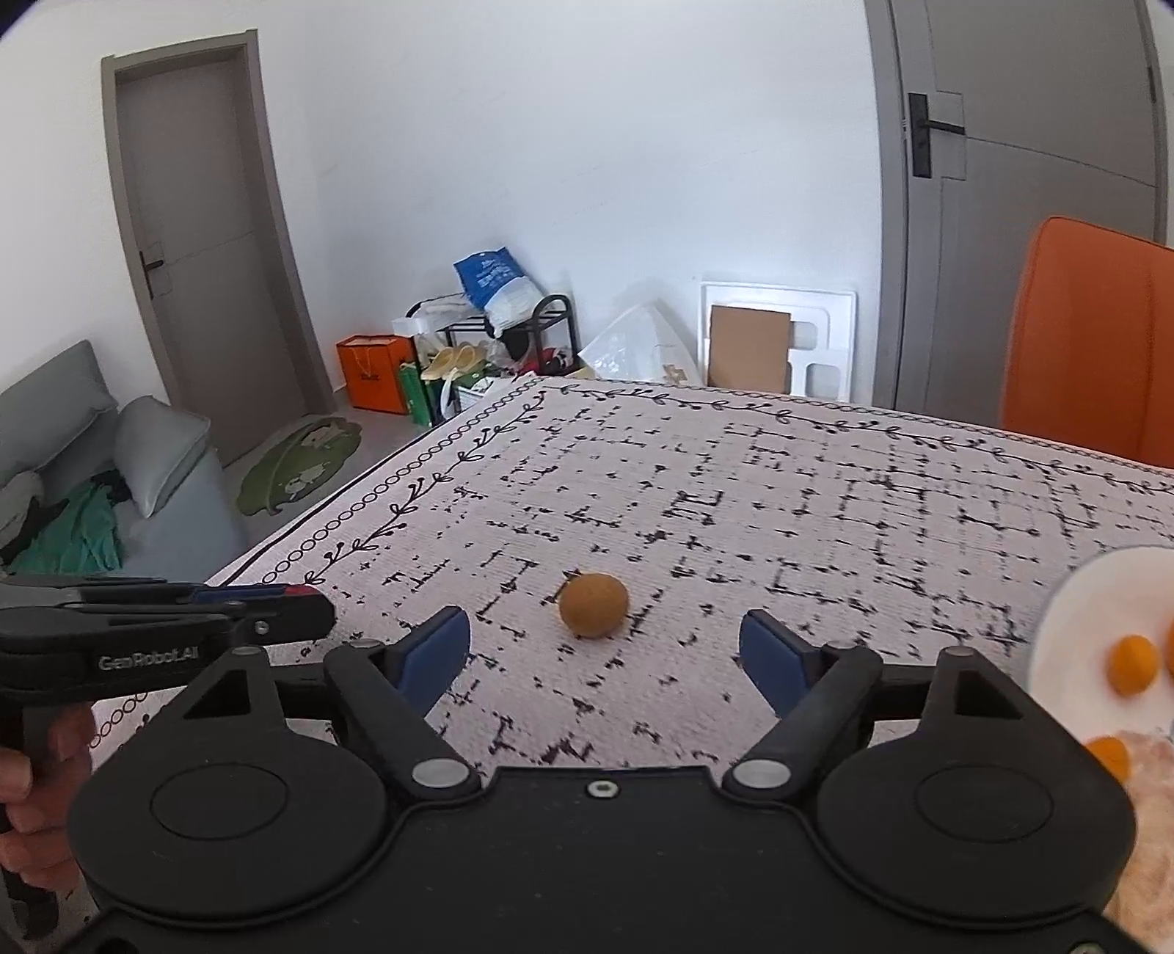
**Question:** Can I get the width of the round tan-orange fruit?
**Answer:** 3 cm, roughly.

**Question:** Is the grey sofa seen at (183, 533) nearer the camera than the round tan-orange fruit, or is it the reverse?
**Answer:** That would be the round tan-orange fruit.

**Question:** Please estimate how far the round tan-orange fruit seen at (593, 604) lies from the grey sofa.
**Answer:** Looks like 152 cm.

